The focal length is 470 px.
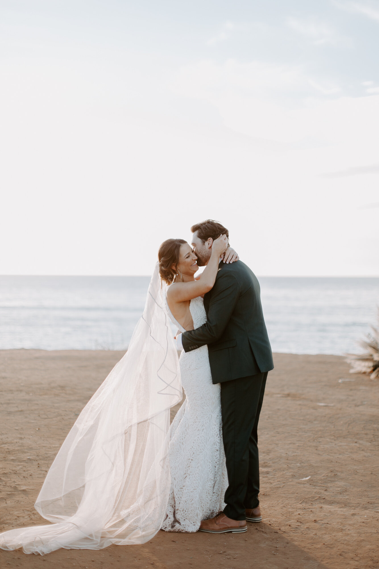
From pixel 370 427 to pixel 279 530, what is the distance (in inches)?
136

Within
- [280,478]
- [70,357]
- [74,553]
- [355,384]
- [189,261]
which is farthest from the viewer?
[70,357]

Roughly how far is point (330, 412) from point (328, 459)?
83.9 inches

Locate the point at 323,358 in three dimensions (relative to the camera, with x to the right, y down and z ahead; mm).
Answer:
(3684, 2026, 13094)

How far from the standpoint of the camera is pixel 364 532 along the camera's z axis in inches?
144

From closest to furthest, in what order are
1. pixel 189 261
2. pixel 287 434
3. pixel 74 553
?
pixel 74 553, pixel 189 261, pixel 287 434

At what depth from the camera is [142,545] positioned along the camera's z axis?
340 centimetres

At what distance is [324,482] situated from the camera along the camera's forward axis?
4.73 meters

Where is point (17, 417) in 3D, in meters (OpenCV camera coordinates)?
(-2.39, 1.84, 6.61)

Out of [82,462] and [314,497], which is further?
[314,497]

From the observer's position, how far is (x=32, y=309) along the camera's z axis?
158ft

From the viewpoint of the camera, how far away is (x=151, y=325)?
3.92m

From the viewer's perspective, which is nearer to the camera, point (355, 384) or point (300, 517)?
point (300, 517)

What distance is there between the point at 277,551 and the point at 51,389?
234 inches

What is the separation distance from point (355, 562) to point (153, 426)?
1675 millimetres

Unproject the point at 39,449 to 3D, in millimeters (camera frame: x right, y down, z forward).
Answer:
(-1688, 1863, 5352)

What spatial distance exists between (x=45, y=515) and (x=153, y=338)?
1539 mm

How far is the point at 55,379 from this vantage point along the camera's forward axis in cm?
930

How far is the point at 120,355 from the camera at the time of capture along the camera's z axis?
12.8 m

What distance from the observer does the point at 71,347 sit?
70.4 feet

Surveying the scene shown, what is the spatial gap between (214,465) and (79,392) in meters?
5.16

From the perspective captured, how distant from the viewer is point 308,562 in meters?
3.21
